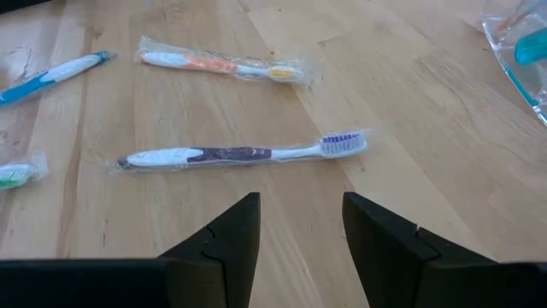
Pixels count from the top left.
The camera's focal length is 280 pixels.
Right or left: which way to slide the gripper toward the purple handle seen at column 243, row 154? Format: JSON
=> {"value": "left"}
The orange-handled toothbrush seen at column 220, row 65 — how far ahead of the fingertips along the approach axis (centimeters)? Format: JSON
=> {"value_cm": 17.7}
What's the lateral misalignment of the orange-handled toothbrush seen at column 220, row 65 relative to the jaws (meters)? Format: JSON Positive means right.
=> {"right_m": -0.062}
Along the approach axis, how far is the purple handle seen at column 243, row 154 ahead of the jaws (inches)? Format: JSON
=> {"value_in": 3.5}
